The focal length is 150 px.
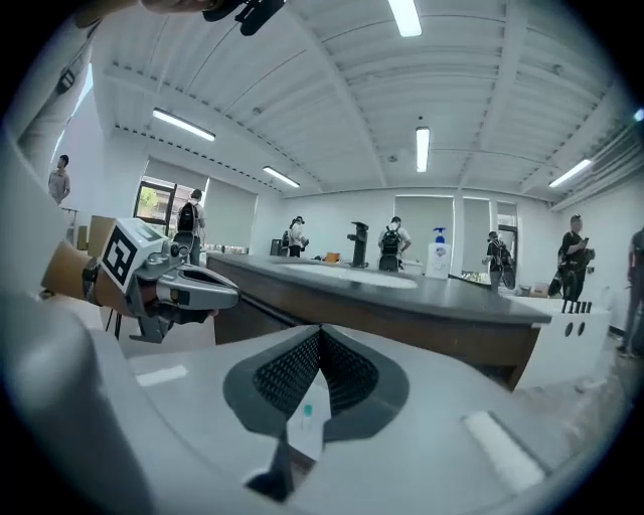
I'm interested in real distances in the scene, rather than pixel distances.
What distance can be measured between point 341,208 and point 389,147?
2.38 m

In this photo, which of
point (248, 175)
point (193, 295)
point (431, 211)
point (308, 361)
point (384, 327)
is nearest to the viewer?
point (308, 361)

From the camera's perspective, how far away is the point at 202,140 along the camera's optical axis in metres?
2.42

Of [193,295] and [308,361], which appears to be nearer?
[308,361]

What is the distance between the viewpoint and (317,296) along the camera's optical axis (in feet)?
0.78

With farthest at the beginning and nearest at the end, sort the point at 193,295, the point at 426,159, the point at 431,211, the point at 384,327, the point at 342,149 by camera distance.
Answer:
the point at 431,211
the point at 342,149
the point at 426,159
the point at 384,327
the point at 193,295

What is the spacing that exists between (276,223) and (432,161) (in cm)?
528.5

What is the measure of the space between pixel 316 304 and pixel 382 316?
0.341ft

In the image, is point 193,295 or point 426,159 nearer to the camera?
point 193,295

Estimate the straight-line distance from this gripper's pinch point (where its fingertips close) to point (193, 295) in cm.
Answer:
15.6

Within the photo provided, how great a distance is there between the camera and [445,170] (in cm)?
265.1

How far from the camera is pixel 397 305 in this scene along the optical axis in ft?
0.58

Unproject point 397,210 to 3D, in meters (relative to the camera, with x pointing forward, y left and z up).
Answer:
(3.850, -2.072, 1.142)

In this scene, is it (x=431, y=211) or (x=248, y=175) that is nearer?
(x=431, y=211)

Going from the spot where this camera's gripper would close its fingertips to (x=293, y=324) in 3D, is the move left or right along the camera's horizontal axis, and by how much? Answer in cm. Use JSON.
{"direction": "left", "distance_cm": 4.7}

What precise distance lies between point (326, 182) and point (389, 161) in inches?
94.98

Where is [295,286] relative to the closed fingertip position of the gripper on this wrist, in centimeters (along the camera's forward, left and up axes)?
(15.2, 4.0, -0.6)

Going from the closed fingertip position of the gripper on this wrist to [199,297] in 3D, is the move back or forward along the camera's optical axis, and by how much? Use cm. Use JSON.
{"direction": "forward", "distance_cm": 4.9}

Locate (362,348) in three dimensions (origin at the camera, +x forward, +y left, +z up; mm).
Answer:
(75, -22, -54)

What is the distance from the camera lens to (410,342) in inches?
6.55

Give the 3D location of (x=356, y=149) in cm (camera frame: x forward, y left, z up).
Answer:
(269.8, -69.3, 208.2)

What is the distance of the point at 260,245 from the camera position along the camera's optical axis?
5317mm

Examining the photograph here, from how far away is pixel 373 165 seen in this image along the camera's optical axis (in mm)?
3169

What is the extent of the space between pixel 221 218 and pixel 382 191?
4870 millimetres

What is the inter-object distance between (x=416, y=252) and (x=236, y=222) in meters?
5.43

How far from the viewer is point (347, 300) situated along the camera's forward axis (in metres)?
0.21

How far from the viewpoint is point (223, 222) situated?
421.3 cm
